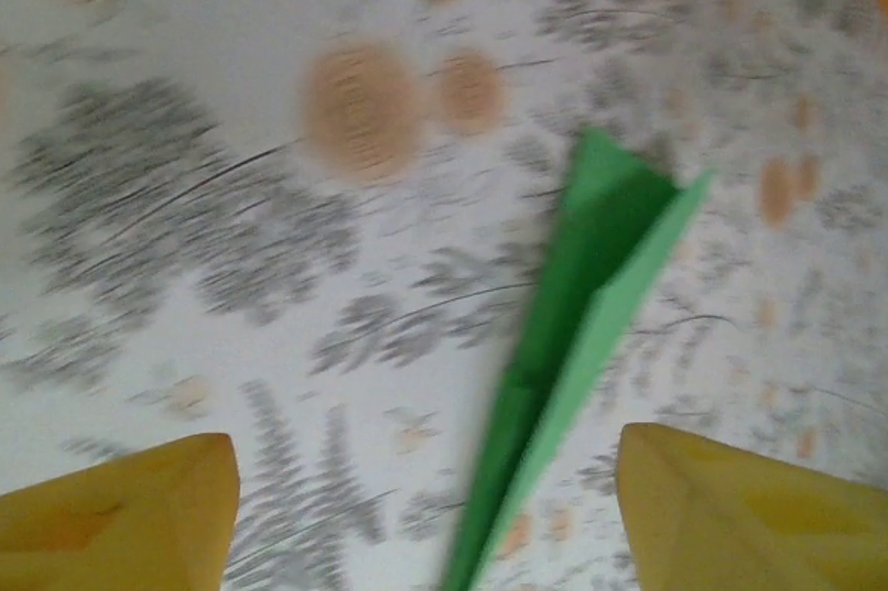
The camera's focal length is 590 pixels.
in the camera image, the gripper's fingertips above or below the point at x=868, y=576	above
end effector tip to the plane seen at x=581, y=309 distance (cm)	14.8
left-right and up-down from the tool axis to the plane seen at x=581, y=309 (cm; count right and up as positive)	[6.2, -5.1]
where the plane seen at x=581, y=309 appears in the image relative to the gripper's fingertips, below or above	above
